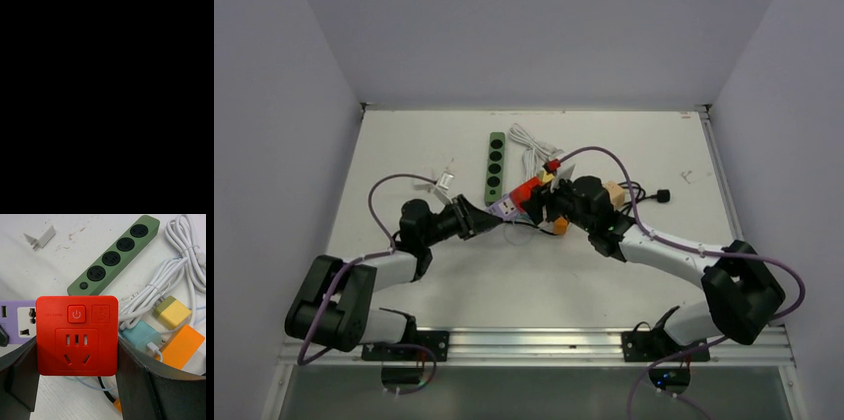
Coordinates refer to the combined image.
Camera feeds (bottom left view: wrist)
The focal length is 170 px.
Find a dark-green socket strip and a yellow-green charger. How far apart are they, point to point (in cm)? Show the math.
Dark-green socket strip: at (119, 254), depth ≈ 33.2 cm
Yellow-green charger: at (171, 313), depth ≈ 27.5 cm
Offset across the image ≈ 13.7 cm
Depth offset = 33.2 - 27.5 = 5.7 cm
Total distance = sqrt(offset across the image^2 + depth offset^2) = sqrt(13.7^2 + 5.7^2) = 14.8 cm
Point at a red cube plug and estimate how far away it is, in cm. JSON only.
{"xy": [77, 336], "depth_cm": 11.9}
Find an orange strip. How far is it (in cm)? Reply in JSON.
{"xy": [183, 345], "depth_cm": 23.0}
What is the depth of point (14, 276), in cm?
39.9
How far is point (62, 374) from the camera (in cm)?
12.0
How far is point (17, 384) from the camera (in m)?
0.086
